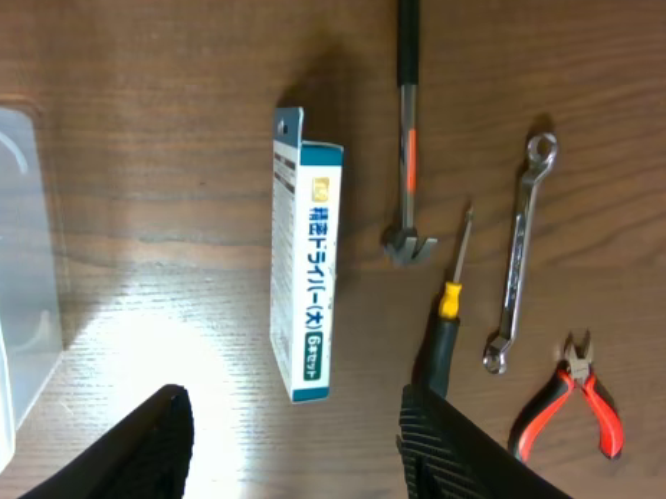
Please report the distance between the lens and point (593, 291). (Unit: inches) 13.6 in
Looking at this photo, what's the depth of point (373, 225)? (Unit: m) 0.307 m
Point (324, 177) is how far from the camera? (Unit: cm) 21.6 cm
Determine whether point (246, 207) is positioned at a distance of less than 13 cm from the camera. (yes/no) No
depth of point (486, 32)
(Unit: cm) 28.6 cm
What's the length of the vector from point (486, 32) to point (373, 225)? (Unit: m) 0.133 m
